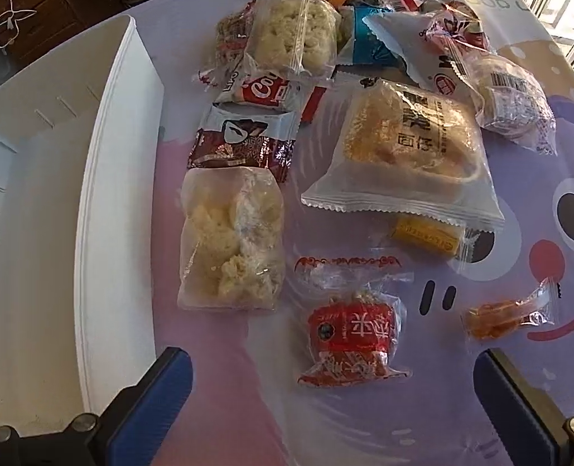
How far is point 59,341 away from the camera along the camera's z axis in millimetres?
231

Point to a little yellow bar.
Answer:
(423, 233)

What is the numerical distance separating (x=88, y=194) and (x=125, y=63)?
4.16 inches

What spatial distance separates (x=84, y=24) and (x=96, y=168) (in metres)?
1.19

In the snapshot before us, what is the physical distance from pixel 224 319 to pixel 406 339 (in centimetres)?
11.5

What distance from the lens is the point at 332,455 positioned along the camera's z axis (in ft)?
0.58

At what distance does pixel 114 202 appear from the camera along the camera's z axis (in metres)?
0.19

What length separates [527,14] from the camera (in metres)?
0.26

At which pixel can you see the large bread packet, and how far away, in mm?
(407, 151), 168 mm

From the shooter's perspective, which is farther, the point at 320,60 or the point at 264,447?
the point at 320,60

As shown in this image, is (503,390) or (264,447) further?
(264,447)

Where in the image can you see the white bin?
(13, 233)

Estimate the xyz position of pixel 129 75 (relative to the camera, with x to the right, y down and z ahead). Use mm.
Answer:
(-115, -113, 210)

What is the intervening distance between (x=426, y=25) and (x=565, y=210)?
175 mm

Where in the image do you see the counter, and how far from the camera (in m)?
(230, 435), 0.192 m

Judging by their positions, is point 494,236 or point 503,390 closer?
point 503,390

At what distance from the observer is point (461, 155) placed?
0.538 feet

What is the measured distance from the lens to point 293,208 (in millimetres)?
229

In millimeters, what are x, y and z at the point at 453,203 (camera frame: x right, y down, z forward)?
(85, -16, 163)

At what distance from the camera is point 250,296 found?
199mm

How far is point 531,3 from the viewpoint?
0.35 metres

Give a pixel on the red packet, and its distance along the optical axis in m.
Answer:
(351, 331), 0.174 m
